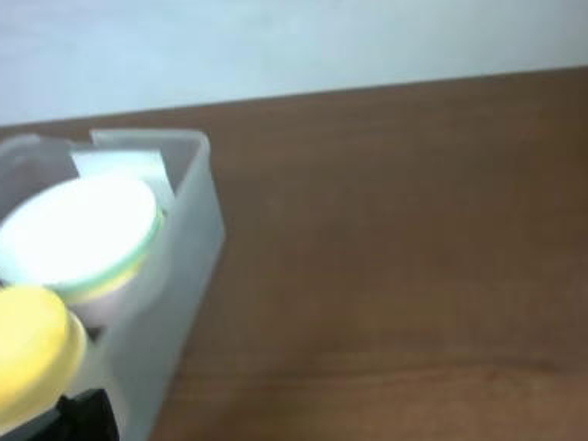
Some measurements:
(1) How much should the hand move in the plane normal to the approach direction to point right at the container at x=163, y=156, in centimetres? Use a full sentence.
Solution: In the tool frame, pointing the fingers straight at the container at x=163, y=156 calls for a shift of 15.8 cm to the left and 4.0 cm down.
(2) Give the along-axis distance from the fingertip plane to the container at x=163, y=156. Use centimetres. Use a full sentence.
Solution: For the fingertips to be even with the container at x=163, y=156, the arm must advance 32.1 cm.
